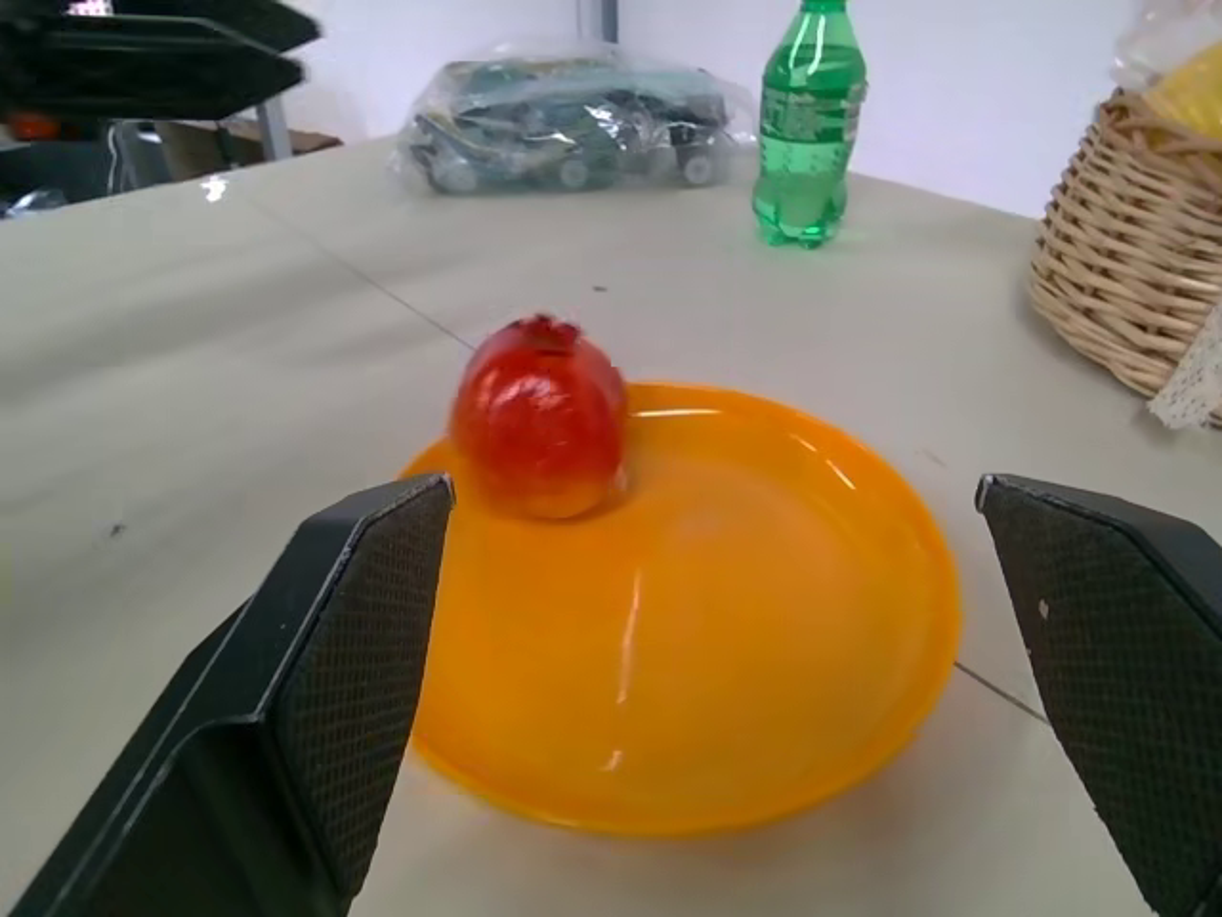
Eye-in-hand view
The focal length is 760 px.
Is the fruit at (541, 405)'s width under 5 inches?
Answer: Yes.
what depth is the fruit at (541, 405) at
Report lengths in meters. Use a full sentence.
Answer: The fruit at (541, 405) is at a depth of 0.271 meters.
